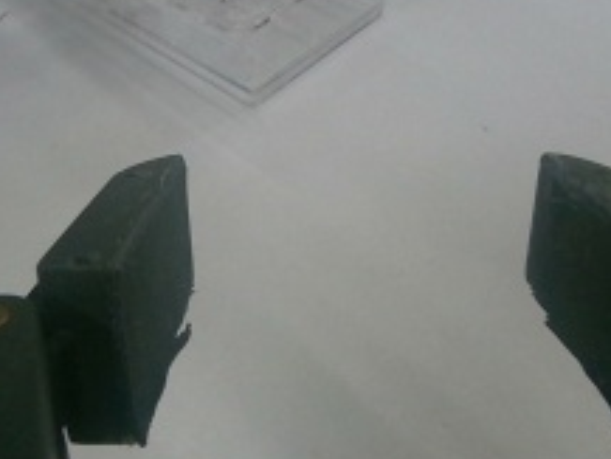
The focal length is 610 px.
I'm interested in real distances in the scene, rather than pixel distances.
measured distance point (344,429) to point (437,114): 0.123 m
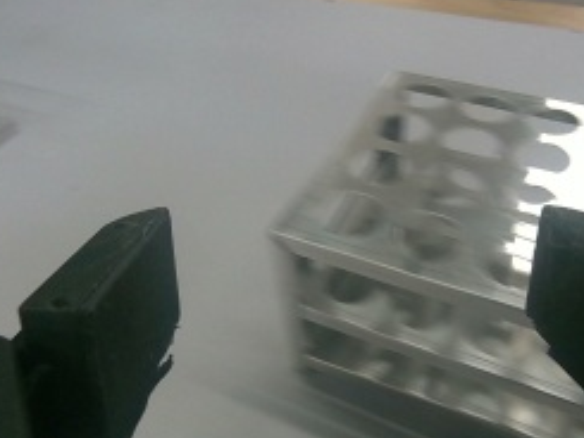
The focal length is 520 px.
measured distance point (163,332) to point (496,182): 0.107 m
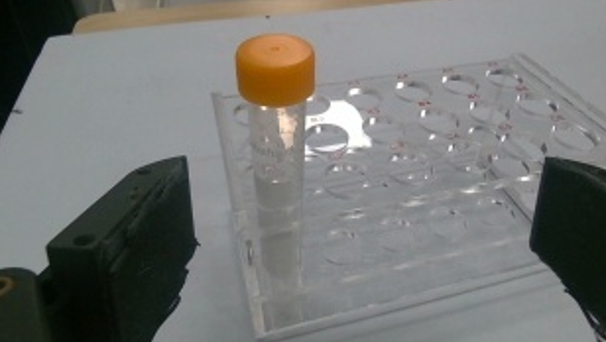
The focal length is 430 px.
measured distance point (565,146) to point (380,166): 0.075 m
